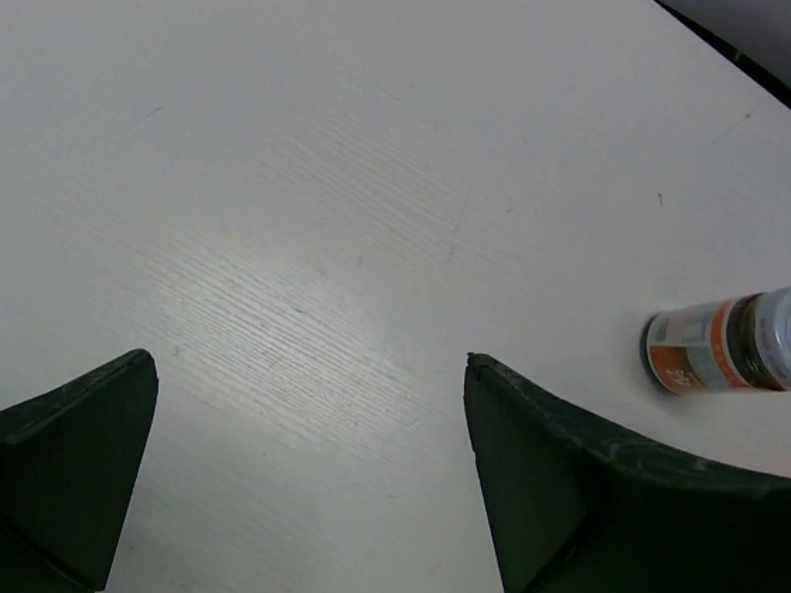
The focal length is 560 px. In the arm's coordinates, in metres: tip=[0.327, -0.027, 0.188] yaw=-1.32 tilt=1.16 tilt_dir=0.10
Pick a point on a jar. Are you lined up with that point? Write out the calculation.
Jar: at (719, 347)
Going straight down, the gripper lands at: (220, 405)
Gap right in the picture ≈ 0.295 m
Gap up in the picture ≈ 0.037 m
Picture right, in the arm's axes = (cos(yaw), sin(yaw)) = (cos(-1.32), sin(-1.32)) = (0.248, -0.969)
Picture up, in the arm's axes = (-sin(yaw), cos(yaw)) = (0.969, 0.248)
Move = gap right × picture right + gap up × picture up = 0.295 × (0.248, -0.969) + 0.037 × (0.969, 0.248) = (0.109, -0.277) m
Target = tip + move = (0.327, -0.027) + (0.109, -0.277) = (0.436, -0.304) m
Distance to move = √(0.109² + (-0.277)²) = 0.298 m
Lined up (within 0.02 m)? 0.298 ≥ 0.02, so no
